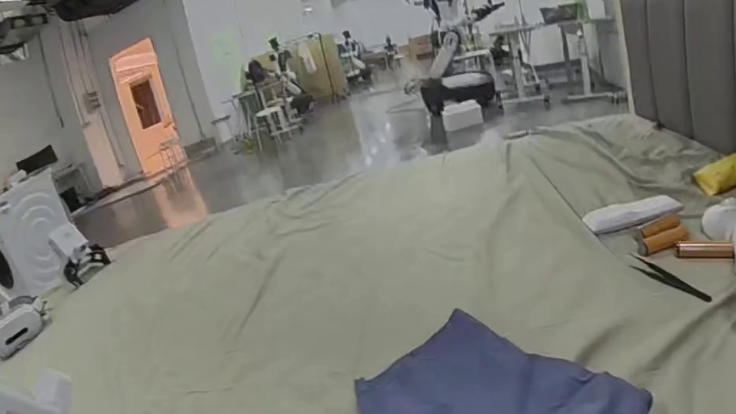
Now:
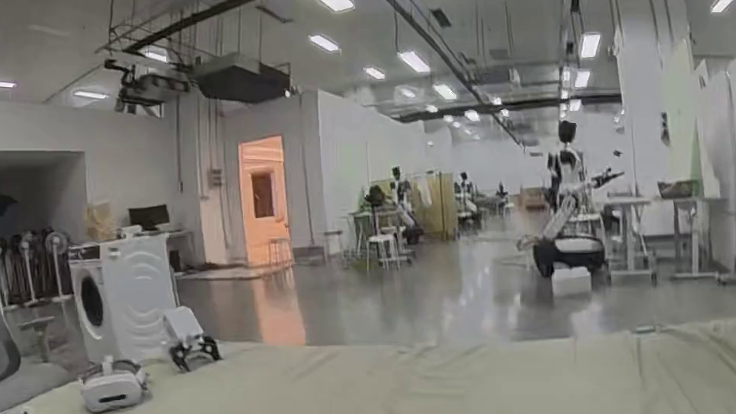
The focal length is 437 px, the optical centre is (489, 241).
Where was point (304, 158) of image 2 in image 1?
[178, 53]
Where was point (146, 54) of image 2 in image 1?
out of view
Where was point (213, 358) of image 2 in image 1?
[103, 265]
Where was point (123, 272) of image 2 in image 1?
[18, 222]
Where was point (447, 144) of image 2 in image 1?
[326, 7]
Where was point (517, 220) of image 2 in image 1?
[408, 70]
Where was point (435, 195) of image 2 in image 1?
[318, 59]
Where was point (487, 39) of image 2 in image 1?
out of view
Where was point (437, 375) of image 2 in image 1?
[307, 212]
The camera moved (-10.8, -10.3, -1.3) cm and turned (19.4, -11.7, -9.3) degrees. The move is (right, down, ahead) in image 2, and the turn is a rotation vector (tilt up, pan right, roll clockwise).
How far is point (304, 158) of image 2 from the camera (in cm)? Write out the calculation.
Match in image 1: (178, 53)
Lens distortion: too large to triangulate
Depth by eye: about 702.6 cm
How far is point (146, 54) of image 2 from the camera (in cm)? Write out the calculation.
Match in image 1: out of view, so can't triangulate
Depth by eye: about 542.2 cm
